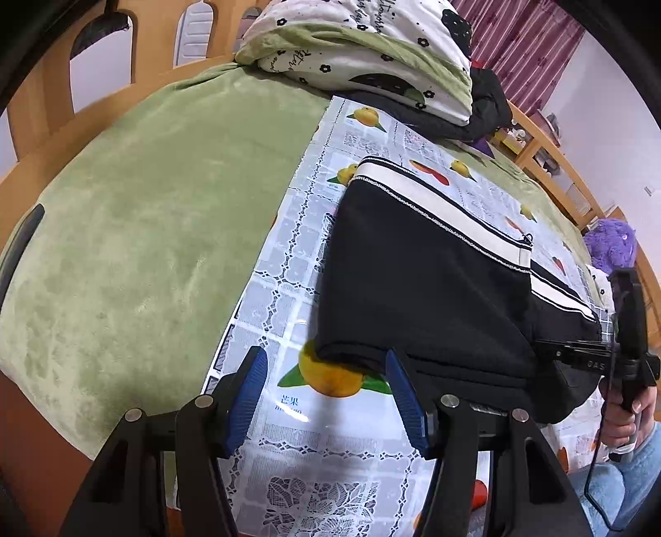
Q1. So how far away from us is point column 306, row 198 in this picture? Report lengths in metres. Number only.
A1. 0.263

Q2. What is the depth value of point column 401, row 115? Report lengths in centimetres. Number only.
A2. 47.4

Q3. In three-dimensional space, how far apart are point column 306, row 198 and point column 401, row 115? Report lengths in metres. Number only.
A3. 0.416

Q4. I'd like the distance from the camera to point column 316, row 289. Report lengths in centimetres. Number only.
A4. 20.8

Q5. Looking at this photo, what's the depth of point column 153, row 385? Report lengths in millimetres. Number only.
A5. 128

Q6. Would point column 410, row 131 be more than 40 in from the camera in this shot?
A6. Nope

